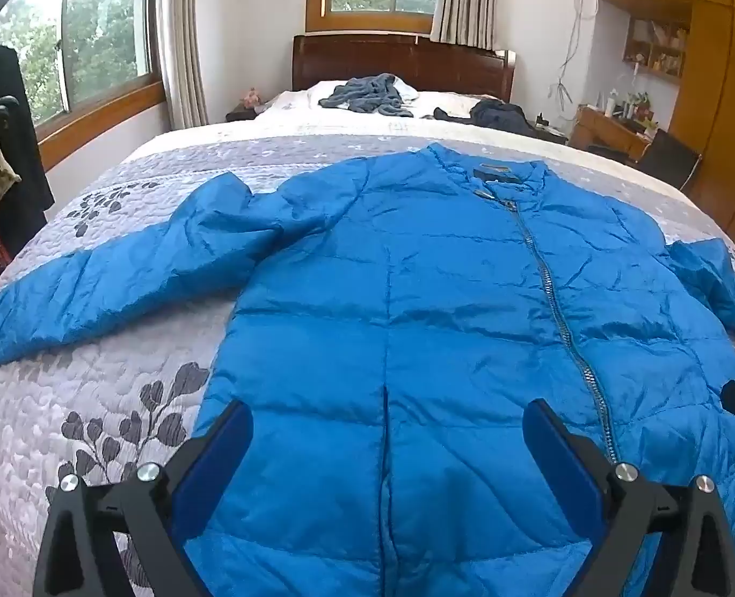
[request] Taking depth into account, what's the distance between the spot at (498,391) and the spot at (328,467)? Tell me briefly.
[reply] I'd say 3.7 in.
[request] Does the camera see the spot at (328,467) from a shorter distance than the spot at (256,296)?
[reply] Yep
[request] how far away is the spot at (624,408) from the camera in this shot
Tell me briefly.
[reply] I'd say 5.7 in.
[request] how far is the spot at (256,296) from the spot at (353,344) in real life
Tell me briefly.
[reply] approx 3.0 in
